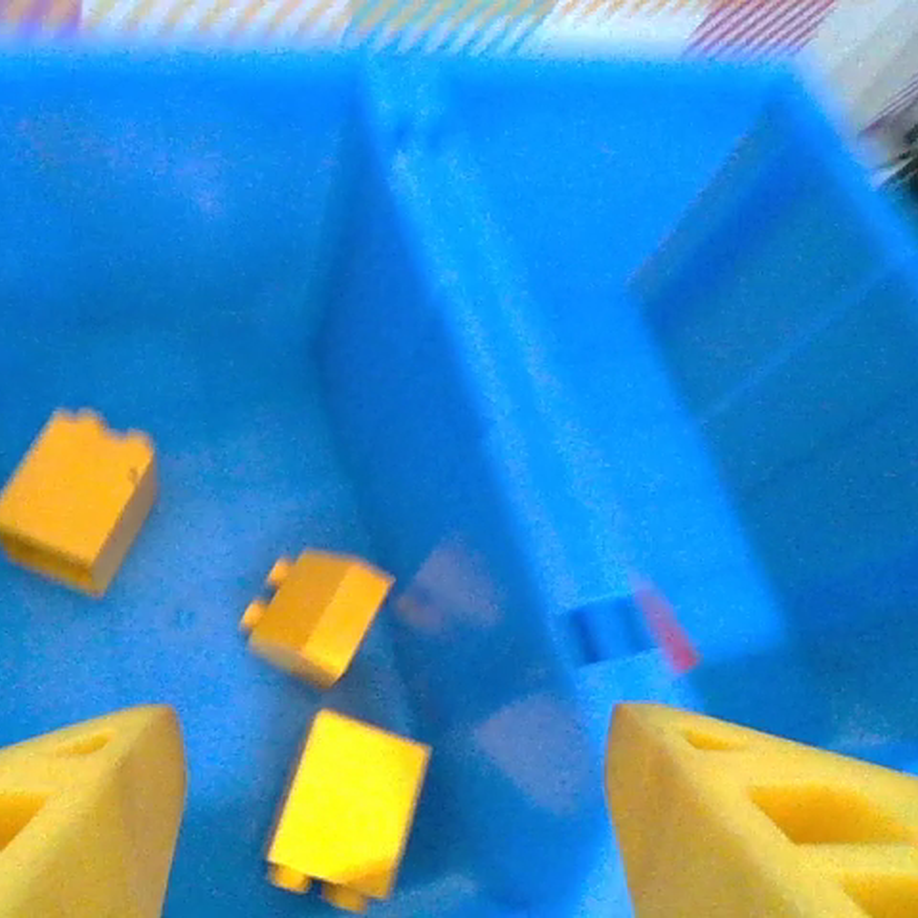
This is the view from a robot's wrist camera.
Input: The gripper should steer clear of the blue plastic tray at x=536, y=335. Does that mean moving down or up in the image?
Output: Down.
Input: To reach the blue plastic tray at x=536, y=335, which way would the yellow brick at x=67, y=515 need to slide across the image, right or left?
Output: Right.
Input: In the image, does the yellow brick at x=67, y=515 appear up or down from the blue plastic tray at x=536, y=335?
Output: Down.
